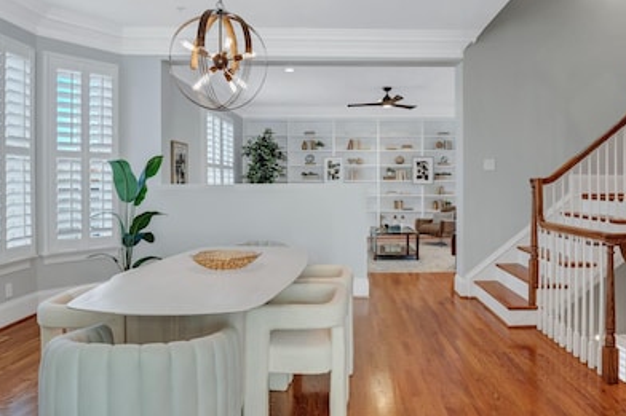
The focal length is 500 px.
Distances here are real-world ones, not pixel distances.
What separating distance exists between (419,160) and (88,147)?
7.14 metres

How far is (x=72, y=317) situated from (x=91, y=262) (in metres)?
2.87

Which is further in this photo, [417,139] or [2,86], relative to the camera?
[417,139]

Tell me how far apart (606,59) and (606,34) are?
270 mm

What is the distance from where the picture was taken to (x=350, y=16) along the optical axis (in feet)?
15.0

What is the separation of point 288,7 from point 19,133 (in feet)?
8.23

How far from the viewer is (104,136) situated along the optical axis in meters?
5.09

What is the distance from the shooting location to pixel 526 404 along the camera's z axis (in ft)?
8.78

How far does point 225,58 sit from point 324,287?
139 cm

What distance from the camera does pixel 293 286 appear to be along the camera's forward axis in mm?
2849

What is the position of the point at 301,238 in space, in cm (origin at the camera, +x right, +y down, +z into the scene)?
(-11, 30, 521)

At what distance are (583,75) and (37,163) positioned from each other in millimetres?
5404

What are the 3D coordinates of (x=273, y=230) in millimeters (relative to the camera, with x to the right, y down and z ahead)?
(-384, 218, 5217)

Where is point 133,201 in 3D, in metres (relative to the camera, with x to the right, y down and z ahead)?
(-1.63, -0.07, 4.78)

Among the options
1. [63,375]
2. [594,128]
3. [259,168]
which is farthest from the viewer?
[259,168]

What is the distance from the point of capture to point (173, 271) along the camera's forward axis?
2721 millimetres

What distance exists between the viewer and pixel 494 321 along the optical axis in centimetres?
424

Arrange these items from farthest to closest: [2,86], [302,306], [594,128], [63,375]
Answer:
[594,128] → [2,86] → [302,306] → [63,375]

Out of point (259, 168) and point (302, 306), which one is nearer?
point (302, 306)

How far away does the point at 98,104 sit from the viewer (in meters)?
5.04

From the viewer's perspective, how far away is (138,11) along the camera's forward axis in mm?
4601

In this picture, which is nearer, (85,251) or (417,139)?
(85,251)

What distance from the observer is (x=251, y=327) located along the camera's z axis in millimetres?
2384
